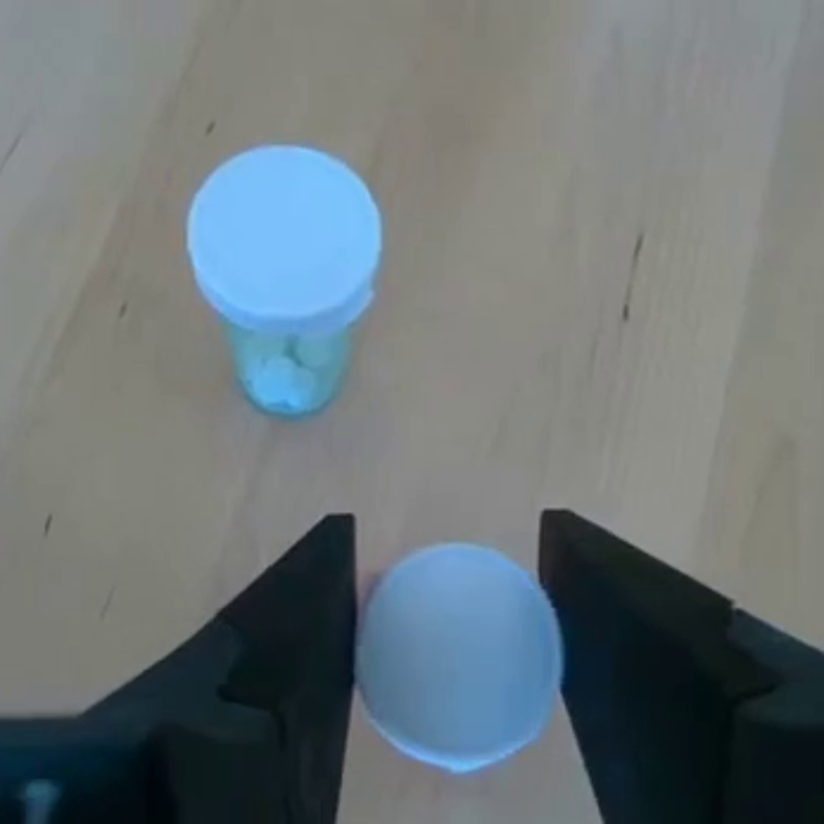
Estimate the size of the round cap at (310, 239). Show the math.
Actual size ≈ 2.6 cm
Endpoints: (188, 239), (381, 239)
Apparent size = 381 − 188 = 193 px
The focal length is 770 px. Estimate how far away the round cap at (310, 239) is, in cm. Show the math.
Depth = focal length × actual size ÷ apparent size = 770 × 2.6 ÷ 193 = 10.4 cm
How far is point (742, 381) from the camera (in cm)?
17.1
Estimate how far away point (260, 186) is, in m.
0.105
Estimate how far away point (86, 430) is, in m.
0.154
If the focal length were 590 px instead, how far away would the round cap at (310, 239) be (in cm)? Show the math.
Depth = focal length × actual size ÷ apparent size = 590 × 2.6 ÷ 193 = 7.9 cm
